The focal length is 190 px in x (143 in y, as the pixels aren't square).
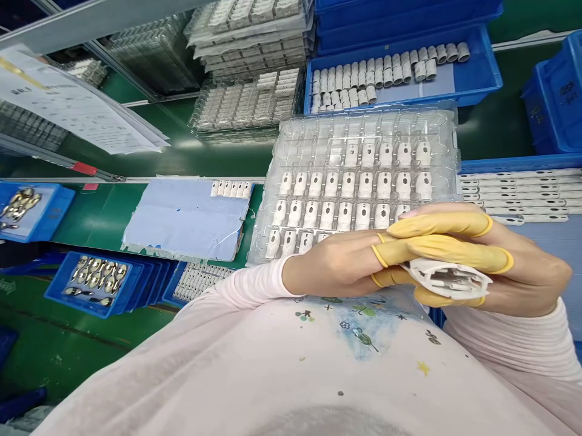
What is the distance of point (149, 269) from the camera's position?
48.26 inches

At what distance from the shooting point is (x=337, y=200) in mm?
403

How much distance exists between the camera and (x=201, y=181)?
735 millimetres

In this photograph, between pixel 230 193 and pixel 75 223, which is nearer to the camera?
pixel 230 193

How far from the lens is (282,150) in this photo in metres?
0.469

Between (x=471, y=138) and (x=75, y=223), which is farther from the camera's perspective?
(x=75, y=223)

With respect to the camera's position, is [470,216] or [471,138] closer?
[470,216]

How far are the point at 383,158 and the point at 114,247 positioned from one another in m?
1.138

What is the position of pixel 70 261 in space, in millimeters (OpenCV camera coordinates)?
(-1597, 416, 1299)

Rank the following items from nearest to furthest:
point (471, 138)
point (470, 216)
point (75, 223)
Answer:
1. point (470, 216)
2. point (471, 138)
3. point (75, 223)

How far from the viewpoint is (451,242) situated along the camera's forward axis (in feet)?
0.358

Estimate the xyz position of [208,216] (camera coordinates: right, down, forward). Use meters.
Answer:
(-0.302, -0.008, 0.684)

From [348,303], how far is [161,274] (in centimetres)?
151.5

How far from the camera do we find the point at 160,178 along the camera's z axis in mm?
792

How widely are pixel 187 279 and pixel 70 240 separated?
0.654m

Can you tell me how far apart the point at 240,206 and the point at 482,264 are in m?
0.628

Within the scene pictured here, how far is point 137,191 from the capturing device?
870 millimetres

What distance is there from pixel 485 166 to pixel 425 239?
2.171 ft

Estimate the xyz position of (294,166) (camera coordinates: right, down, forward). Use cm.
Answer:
(0.7, -16.1, 44.5)

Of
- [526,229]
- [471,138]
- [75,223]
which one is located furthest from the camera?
[75,223]

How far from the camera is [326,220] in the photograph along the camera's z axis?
1.295 ft

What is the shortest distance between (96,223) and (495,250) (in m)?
1.298

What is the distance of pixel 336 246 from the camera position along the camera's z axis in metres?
0.156
